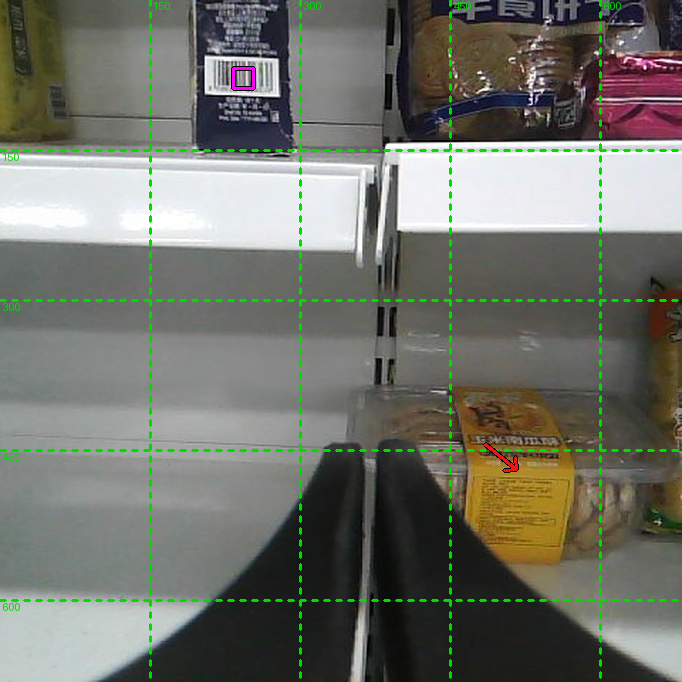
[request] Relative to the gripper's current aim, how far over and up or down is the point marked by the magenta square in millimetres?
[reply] left by 50 millimetres; up by 59 millimetres
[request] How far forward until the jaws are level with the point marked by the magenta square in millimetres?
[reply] 212 millimetres
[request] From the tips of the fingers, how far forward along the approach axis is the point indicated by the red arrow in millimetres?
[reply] 308 millimetres
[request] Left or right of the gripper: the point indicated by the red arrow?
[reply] right
